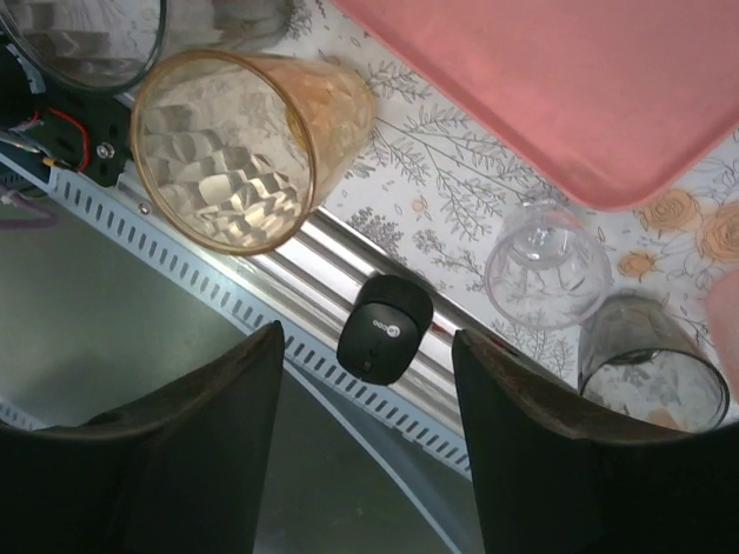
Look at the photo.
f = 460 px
[request] depth of the spot at pixel <93, 380>
[reply] Roughly 0.506 meters
[request] What depth does the camera see the spot at pixel <341, 409> at?
[reply] Roughly 0.428 meters
[request] What is the depth value of the spot at pixel <197, 360>?
[reply] Roughly 0.455 meters
[request] Need the closer of the spot at pixel <135, 113> and the spot at pixel <471, 104> to the camera.
[reply] The spot at pixel <135, 113>
[request] Estimate, in the real 3D scene, the distance from the spot at pixel <93, 380> to the spot at pixel <530, 509>.
[reply] Roughly 0.547 meters
[request] What's the camera-distance offset of the spot at pixel <417, 117> beyond the spot at pixel <530, 509>?
[reply] Roughly 0.217 meters
